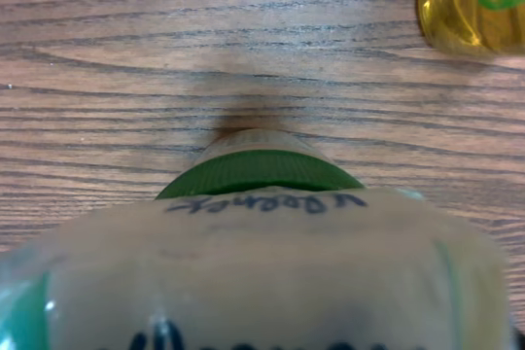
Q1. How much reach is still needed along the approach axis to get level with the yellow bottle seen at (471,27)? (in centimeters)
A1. 4.1 centimeters.

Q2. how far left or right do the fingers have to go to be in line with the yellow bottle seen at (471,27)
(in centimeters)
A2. 6.8 centimeters to the right.

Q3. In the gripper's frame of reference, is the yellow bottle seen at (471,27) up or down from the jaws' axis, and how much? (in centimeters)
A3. 7.1 centimeters up.

